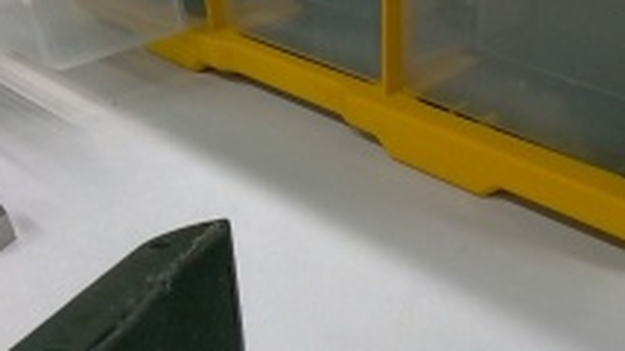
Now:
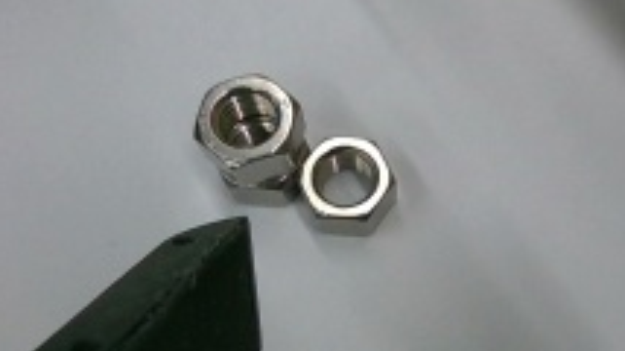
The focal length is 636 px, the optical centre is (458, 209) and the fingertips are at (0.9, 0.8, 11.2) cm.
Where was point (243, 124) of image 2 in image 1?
out of view
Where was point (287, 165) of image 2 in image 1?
out of view
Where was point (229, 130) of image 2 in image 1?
out of view
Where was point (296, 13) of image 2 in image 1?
out of view
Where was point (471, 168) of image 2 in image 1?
[80, 217]
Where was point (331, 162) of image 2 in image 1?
out of view
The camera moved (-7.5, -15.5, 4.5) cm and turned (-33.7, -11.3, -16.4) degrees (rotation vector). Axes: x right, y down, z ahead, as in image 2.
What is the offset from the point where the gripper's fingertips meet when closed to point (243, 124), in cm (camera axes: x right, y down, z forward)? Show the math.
Same point in image 1: out of view, so can't triangulate
Depth ≈ 14.1 cm
Right of the camera = (x - centre x) × depth / focal length = (243 - 458) × 14.1 / 636 = -4.8 cm
Down from the camera = (y - centre y) × depth / focal length = (124 - 209) × 14.1 / 636 = -1.9 cm
Offset = (right, down, depth) - fingertips = (-4.8, -1.9, 14.1) - (0.9, 0.8, 11.2) = (-5.7, -2.7, 2.9) cm
Between the fingers? no
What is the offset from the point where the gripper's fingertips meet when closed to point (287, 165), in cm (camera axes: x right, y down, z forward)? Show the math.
Same point in image 1: out of view, so can't triangulate
Depth ≈ 14.2 cm
Right of the camera = (x - centre x) × depth / focal length = (287 - 458) × 14.2 / 636 = -3.8 cm
Down from the camera = (y - centre y) × depth / focal length = (165 - 209) × 14.2 / 636 = -1.0 cm
Offset = (right, down, depth) - fingertips = (-3.8, -1.0, 14.2) - (0.9, 0.8, 11.2) = (-4.7, -1.8, 3.0) cm
Between the fingers? no
